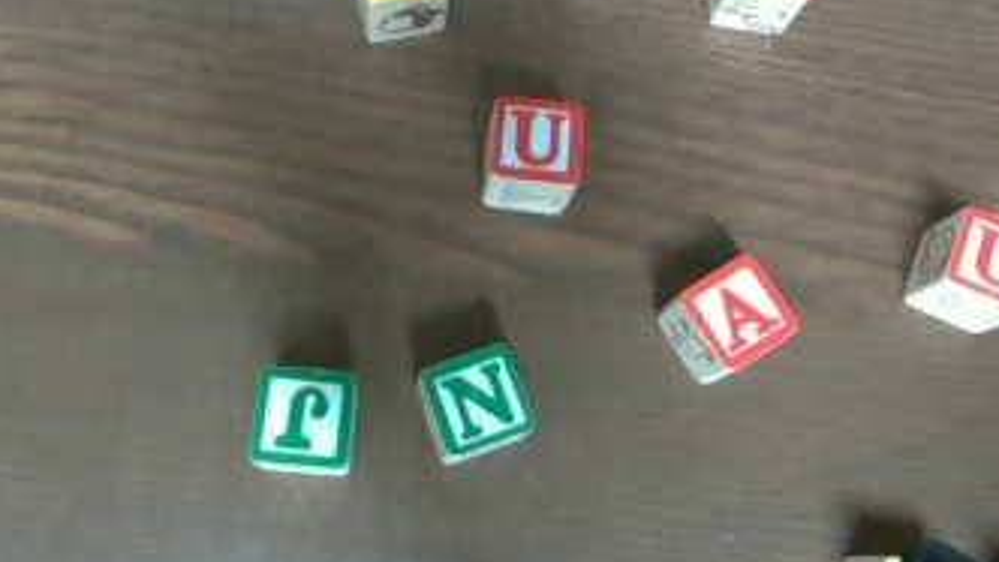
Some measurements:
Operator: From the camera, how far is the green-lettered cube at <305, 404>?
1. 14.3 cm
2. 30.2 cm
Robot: 2.
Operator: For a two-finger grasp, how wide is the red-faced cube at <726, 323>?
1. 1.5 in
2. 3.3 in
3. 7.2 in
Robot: 1.
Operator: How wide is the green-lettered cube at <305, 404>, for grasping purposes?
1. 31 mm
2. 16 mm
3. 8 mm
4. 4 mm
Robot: 1.
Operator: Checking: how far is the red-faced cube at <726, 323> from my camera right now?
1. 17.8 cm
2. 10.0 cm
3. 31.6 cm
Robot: 3.
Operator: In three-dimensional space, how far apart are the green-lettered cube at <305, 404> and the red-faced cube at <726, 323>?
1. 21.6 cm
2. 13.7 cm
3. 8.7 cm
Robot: 2.
